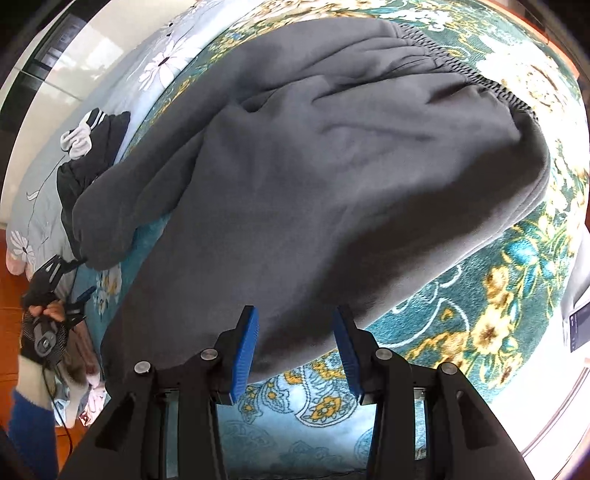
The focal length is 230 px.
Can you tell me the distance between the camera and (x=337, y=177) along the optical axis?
15.7 cm

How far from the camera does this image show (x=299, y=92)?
155mm

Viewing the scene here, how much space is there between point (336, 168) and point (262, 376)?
176 mm

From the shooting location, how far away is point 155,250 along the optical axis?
241 mm

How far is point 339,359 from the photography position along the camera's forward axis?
16.4 centimetres

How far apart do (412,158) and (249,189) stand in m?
0.13

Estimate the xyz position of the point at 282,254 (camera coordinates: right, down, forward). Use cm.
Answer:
(-1.0, -0.1, 18.0)

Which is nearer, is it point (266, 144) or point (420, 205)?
point (420, 205)

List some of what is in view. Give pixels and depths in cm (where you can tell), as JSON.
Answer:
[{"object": "teal floral blanket", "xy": [479, 314], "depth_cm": 12.8}, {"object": "pale flowered sheet", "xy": [41, 185]}, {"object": "dark garment", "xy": [95, 149]}]

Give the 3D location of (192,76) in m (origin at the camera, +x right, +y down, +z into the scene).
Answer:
(-0.200, -0.352, 0.308)

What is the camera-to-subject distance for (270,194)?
0.582 ft

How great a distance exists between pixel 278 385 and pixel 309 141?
20.4cm

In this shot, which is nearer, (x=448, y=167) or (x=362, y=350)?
(x=362, y=350)

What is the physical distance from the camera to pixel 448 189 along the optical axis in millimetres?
128

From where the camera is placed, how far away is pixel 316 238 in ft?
0.56

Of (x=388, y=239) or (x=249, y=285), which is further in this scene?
(x=249, y=285)

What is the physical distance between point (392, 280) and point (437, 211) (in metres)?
0.06

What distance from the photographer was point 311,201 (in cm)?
16.7
